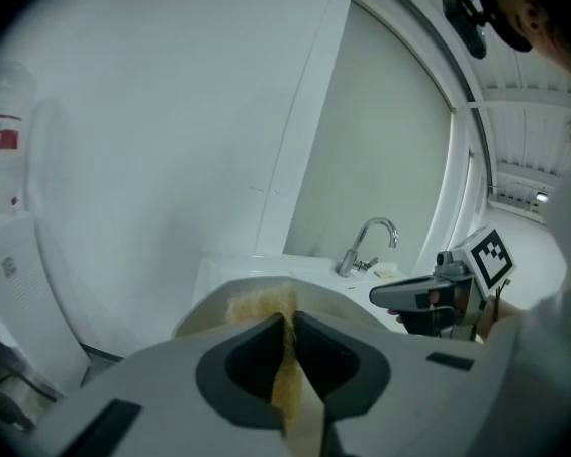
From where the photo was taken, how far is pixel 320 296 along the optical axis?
11.45 inches

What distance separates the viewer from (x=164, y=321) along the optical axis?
395 mm

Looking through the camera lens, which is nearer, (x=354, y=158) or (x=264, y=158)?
(x=264, y=158)

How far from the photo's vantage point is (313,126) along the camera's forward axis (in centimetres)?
41.7

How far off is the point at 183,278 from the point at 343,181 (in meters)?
0.740

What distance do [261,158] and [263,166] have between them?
23 millimetres

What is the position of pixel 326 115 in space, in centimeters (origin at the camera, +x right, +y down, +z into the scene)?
(17.4, -48.4, 56.5)

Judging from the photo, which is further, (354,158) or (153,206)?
(354,158)

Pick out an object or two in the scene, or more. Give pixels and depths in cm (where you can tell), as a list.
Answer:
- sponge [264, 302]: 11.1 cm
- pan [209, 302]

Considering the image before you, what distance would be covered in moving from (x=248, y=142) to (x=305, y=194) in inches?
12.80

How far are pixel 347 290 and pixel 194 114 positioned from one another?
705 mm

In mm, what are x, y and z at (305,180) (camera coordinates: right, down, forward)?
(82, -197, 610)

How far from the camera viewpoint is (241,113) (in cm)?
34.4

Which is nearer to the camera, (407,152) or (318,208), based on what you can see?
(318,208)

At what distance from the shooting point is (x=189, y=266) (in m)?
0.396

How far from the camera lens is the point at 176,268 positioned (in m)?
0.383

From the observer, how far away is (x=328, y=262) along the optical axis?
1.899 feet

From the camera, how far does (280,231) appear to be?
474 mm
